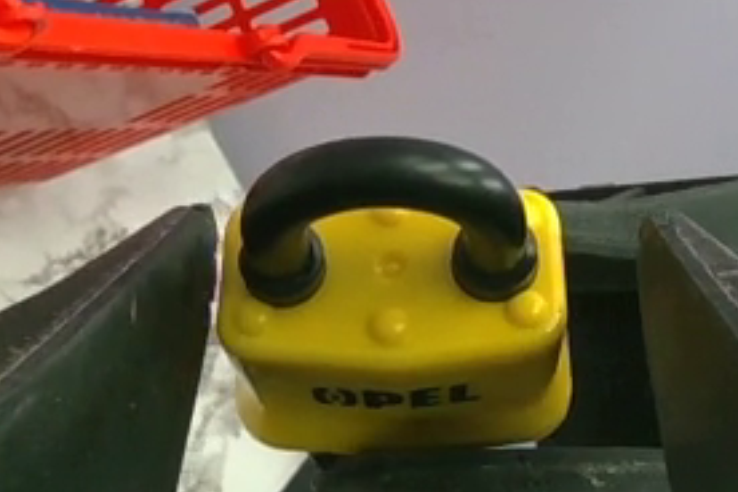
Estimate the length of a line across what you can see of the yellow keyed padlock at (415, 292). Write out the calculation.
Real size ≈ 4.4 cm
Endpoints: (219, 304), (566, 284)
Size in pixels = √((566 - 219)² + (304 - 284)²) = 348 px
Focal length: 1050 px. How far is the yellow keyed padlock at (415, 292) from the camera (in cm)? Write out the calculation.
Distance = focal length · real size / size in pixels = 1050 · 4.4 / 348 = 13.3 cm
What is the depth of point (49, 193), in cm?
64.1
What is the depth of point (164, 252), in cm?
12.8
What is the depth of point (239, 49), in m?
0.433
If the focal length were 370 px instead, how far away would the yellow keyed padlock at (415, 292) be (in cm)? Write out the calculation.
Distance = focal length · real size / size in pixels = 370 · 4.4 / 348 = 4.7 cm
